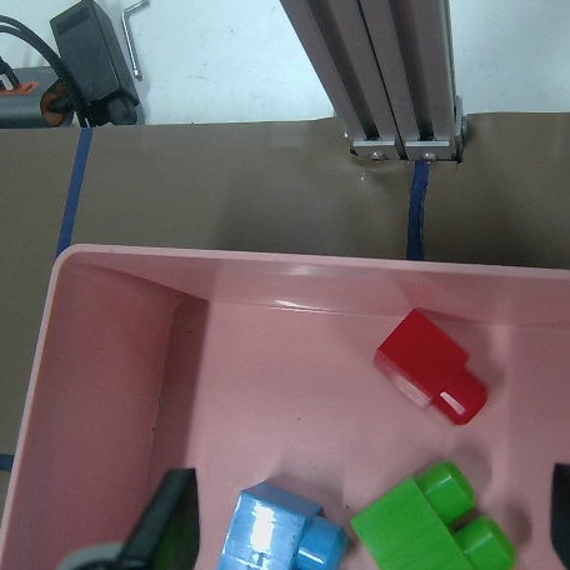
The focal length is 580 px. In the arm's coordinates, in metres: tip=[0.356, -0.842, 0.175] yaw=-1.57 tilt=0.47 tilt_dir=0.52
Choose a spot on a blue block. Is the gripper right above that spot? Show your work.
Blue block: pixel (280, 531)
Where the gripper would land: (429, 460)
Gap right in the picture ~ -0.075 m
Gap up in the picture ~ -0.032 m
Picture right, in the arm's axes = (cos(yaw), sin(yaw)) = (cos(-1.57), sin(-1.57)) = (0.001, -1.000)
Picture up, in the arm's axes = (-sin(yaw), cos(yaw)) = (1.000, 0.001)
Move = gap right * picture right + gap up * picture up = -0.075 * (0.001, -1.000) + (-0.032) * (1.000, 0.001) = (-0.032, 0.075) m
New position = tip + move = (0.356, -0.842) + (-0.032, 0.075) = (0.324, -0.767) m
Length of the move = sqrt((-0.032)**2 + 0.075**2) = 0.082 m
Lined up (within 0.02 m)? 0.082 >= 0.02, so no
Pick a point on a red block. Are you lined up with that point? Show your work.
Red block: pixel (419, 356)
Where the gripper would land: (429, 460)
Gap right in the picture ~ 0.001 m
Gap up in the picture ~ 0.053 m
Picture right, in the arm's axes = (cos(yaw), sin(yaw)) = (cos(-1.57), sin(-1.57)) = (0.001, -1.000)
Picture up, in the arm's axes = (-sin(yaw), cos(yaw)) = (1.000, 0.001)
Move = gap right * picture right + gap up * picture up = 0.001 * (0.001, -1.000) + 0.053 * (1.000, 0.001) = (0.053, -0.001) m
New position = tip + move = (0.356, -0.842) + (0.053, -0.001) = (0.409, -0.843) m
Length of the move = sqrt(0.053**2 + (-0.001)**2) = 0.053 m
Lined up (within 0.02 m)? 0.053 >= 0.02, so no
